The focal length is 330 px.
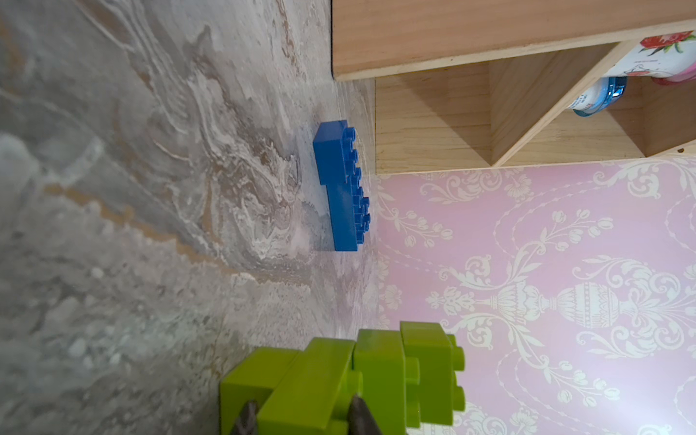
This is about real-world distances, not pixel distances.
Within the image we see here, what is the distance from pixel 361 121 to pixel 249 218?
0.362 meters

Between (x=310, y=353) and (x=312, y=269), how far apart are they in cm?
9.2

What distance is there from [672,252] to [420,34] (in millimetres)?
673

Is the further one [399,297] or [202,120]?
[399,297]

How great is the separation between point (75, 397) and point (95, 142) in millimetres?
46

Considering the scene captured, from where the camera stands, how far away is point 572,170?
69.5 cm

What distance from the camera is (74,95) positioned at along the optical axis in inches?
2.21

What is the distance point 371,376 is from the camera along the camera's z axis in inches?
4.90

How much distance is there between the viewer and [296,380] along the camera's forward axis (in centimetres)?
10.1

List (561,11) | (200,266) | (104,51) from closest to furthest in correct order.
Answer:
(104,51), (200,266), (561,11)

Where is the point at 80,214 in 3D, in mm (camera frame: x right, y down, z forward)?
(-51, -1, 56)

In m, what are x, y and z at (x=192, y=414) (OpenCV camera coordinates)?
(-0.045, 0.053, 0.087)

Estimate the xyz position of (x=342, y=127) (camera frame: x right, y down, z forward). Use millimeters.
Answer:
(-5, -58, 229)

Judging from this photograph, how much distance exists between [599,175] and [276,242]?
0.735 meters

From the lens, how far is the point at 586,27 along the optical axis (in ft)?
0.812

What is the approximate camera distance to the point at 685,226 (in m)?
0.658

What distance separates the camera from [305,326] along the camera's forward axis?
195 mm

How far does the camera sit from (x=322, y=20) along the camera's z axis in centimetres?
25.2

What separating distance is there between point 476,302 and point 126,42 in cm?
74.0

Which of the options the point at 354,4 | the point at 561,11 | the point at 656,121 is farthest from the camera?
the point at 656,121

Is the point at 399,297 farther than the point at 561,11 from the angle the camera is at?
Yes

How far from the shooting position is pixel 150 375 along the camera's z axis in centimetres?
7.2

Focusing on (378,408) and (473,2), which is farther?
(473,2)
